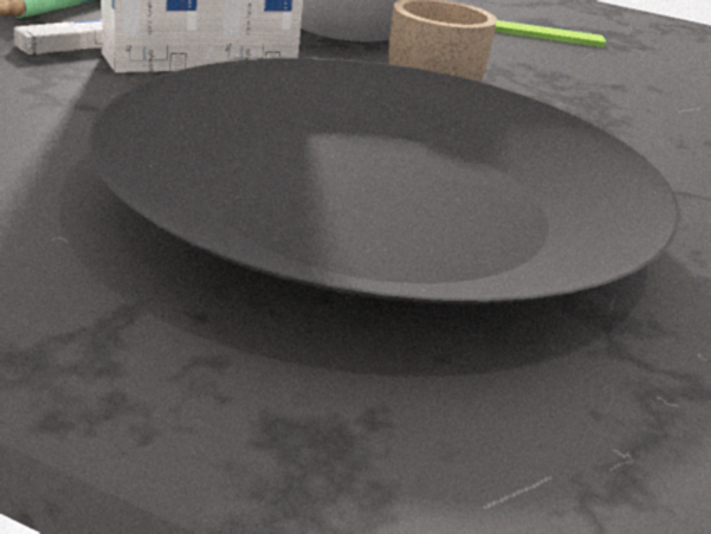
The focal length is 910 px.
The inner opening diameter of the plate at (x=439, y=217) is 9 inches.
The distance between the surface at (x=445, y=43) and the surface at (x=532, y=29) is 8 inches.
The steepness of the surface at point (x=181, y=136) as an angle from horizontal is 23 degrees.
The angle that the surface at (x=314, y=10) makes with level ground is 54 degrees.
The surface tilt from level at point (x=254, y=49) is 90 degrees.
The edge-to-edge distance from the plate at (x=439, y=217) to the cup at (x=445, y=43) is 1 inch.
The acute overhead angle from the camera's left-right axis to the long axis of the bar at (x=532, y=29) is 5 degrees.
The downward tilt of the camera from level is 29 degrees.
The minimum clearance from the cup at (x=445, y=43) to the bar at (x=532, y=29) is 5 inches.
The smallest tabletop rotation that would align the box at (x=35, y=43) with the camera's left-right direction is 41 degrees.
